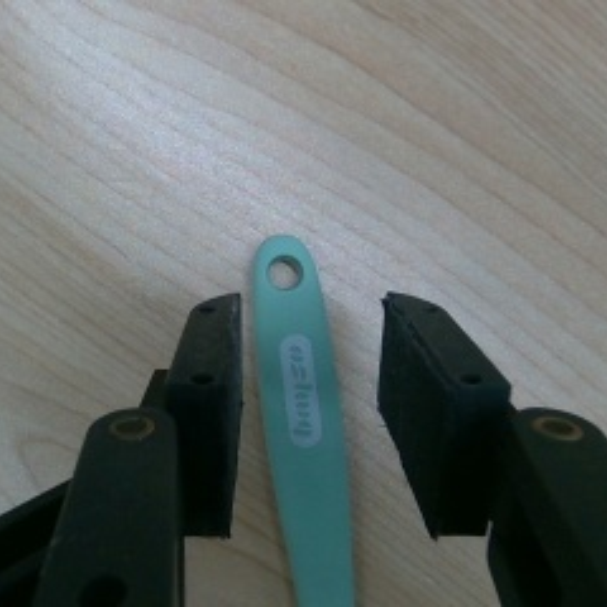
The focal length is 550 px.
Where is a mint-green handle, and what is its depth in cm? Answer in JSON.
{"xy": [297, 360], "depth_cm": 12.3}
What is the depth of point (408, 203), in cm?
13.0
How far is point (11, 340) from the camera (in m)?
0.124
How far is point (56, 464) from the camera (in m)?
0.124
